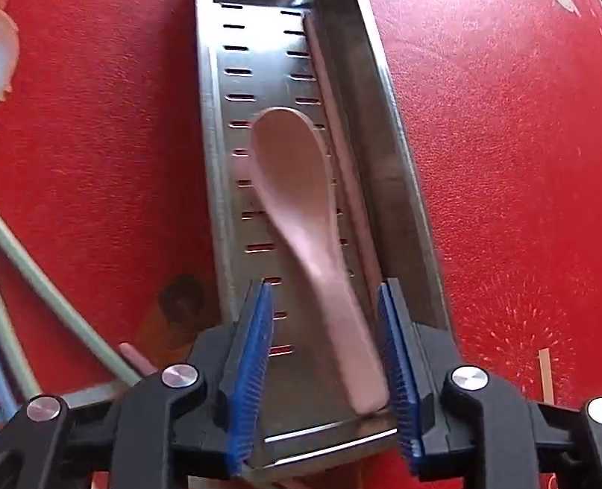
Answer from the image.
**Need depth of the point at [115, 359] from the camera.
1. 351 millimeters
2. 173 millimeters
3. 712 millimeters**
2.

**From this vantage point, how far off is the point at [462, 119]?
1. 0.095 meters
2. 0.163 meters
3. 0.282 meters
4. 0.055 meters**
3.

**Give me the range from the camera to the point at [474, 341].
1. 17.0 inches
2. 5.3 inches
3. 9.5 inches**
3.

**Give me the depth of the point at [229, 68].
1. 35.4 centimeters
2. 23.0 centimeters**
2.

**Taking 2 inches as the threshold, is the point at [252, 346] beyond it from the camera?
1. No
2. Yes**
2.

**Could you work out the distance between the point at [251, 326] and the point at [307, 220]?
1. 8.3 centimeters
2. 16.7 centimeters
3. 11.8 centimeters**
3.

